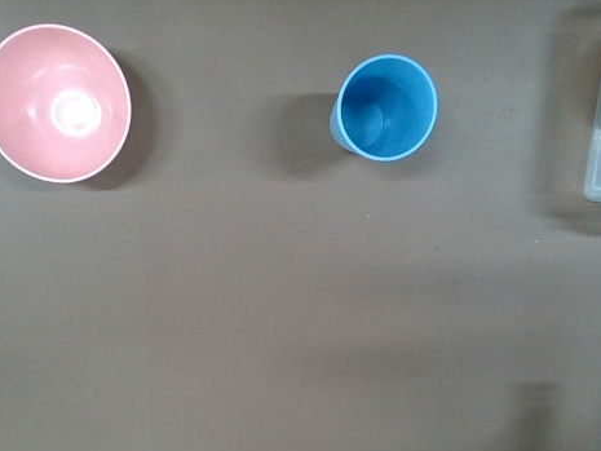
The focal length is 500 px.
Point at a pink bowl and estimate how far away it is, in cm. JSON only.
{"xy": [54, 94], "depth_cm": 48.3}
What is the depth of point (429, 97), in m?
0.41
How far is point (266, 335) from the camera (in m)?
0.56
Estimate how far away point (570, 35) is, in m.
0.49
